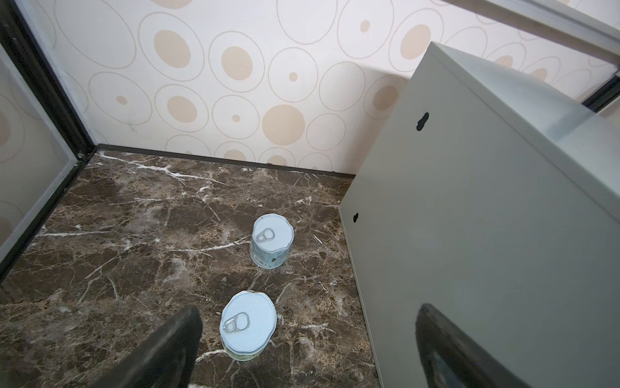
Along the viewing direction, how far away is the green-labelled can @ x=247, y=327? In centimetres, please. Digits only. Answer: 29.1
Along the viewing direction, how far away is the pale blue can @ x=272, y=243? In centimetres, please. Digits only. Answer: 37.4
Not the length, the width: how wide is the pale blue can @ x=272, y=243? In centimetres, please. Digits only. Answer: 7.0
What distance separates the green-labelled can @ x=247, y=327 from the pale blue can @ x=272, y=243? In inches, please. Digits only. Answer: 4.8
